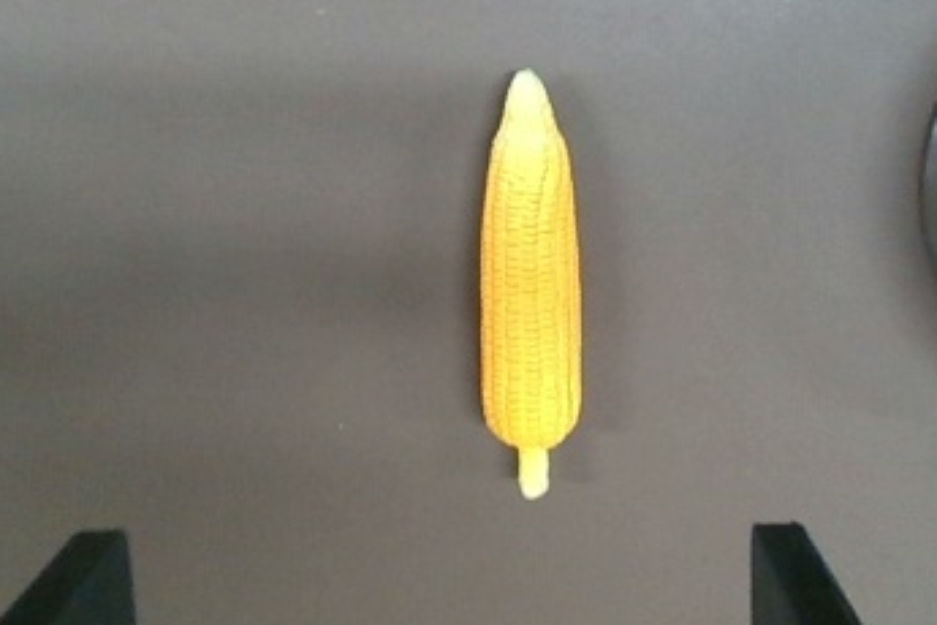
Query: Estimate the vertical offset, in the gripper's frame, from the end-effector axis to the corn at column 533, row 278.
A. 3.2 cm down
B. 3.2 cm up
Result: A.
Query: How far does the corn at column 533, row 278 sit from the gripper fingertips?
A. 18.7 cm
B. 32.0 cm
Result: B.
